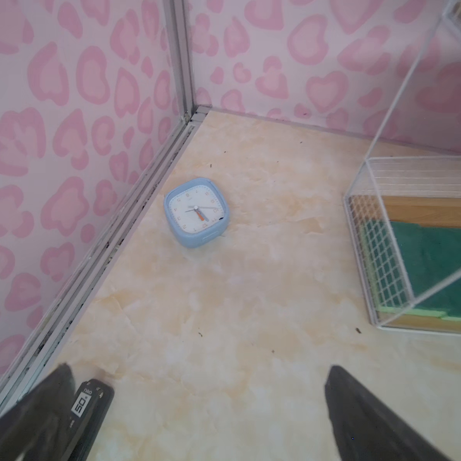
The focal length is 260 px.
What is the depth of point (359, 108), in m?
0.495
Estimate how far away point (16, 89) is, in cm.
29.5
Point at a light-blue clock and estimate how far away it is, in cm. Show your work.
Position in the image: (197, 211)
Edges: (182, 184), (210, 240)
Size in pixels = sqrt((210 - 182)^2 + (240 - 184)^2) = 63 px
Real size ≈ 9.7 cm
Depth = focal length * real size / size in pixels = 260 * 9.7 / 63 = 40.0 cm
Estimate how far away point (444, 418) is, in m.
0.273
